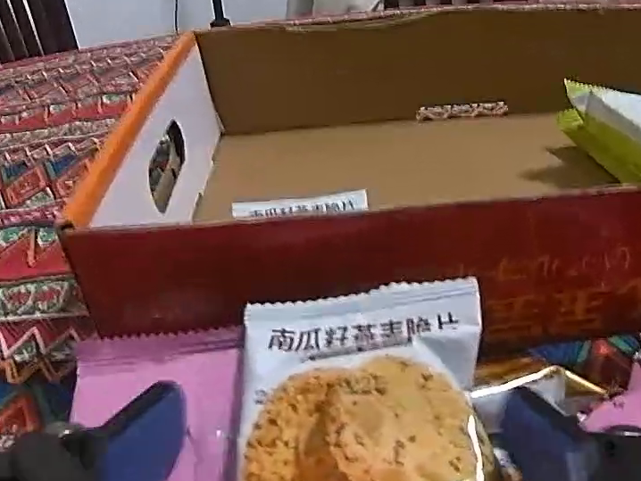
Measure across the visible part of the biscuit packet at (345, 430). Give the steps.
Physical span ≈ 5.5 cm
Edge pixels: (238, 433), (482, 428)
Span in the image = √((482 - 238)² + (433 - 428)²) = 244 px
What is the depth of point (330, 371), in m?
0.156
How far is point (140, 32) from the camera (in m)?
1.550
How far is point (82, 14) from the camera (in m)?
1.255
